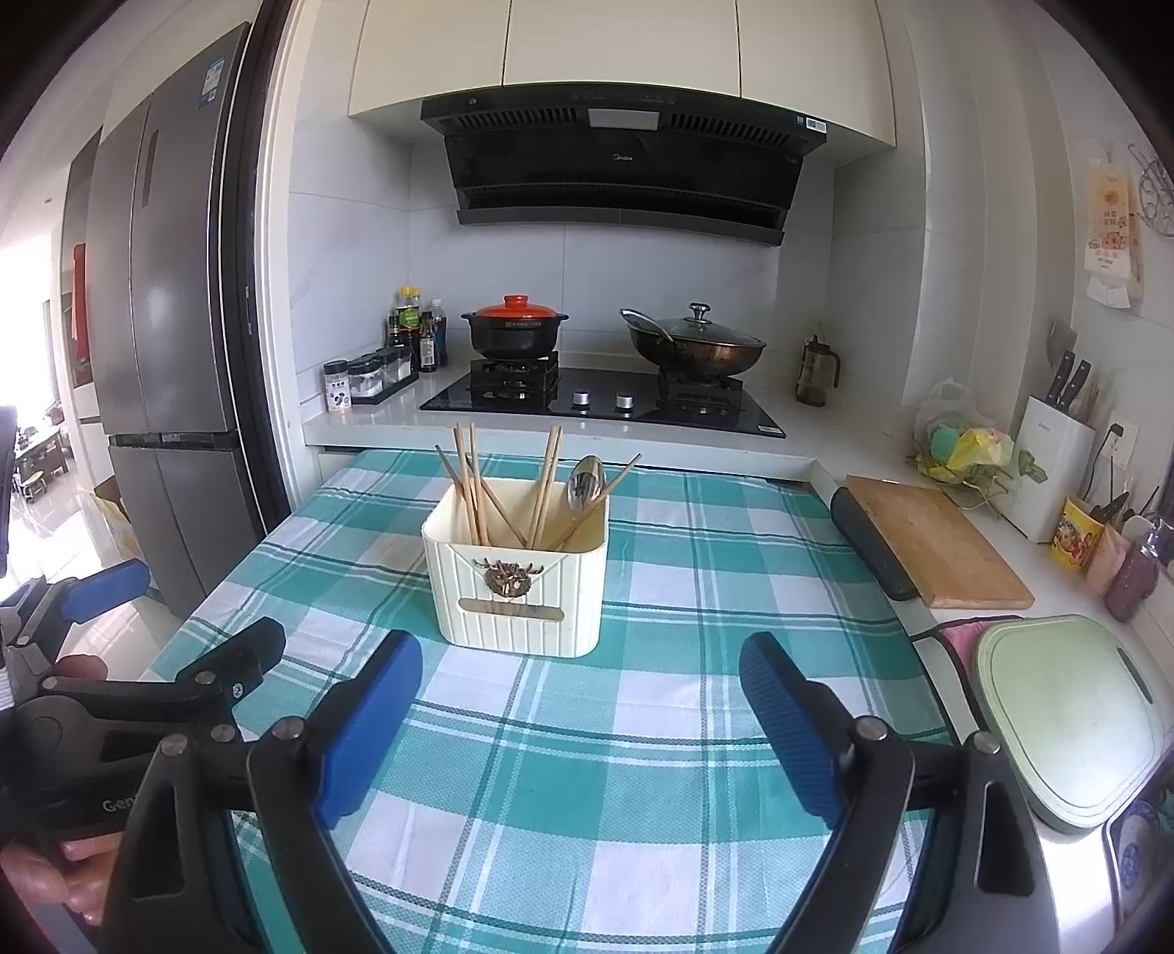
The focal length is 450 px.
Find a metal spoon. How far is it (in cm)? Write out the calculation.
Position in the image: (585, 481)
Edges: (566, 500), (602, 465)
Size in pixels = √((602 - 566)² + (500 - 465)²) = 50 px
True size ≈ 5.2 cm
Distance from the camera = focal length · true size / size in pixels = 450 · 5.2 / 50 = 46.8 cm
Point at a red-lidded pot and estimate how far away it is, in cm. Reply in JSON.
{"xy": [515, 329], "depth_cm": 93.0}
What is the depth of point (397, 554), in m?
0.551
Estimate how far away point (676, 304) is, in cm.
117.8
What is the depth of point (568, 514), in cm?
46.9
